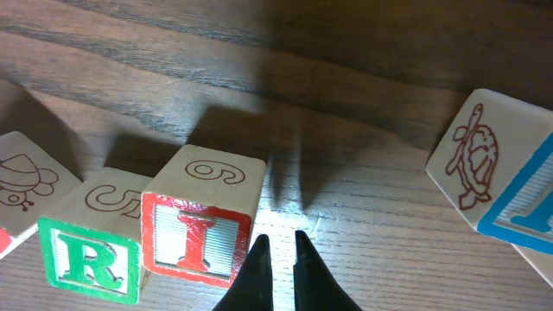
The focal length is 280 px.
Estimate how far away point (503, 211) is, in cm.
6.4
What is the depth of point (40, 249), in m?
0.127
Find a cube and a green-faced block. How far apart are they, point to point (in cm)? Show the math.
Cube: pixel (89, 230), depth ~ 8.2 cm
Green-faced block: pixel (91, 256), depth ~ 8.7 cm
Difference across the image ~ 1.0 cm
Depth difference = 8.7 - 8.2 = 0.5 cm
Distance = sqrt(difference across the image**2 + depth difference**2) = sqrt(1.0**2 + 0.5**2) = 1.1 cm
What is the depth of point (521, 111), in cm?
6.5
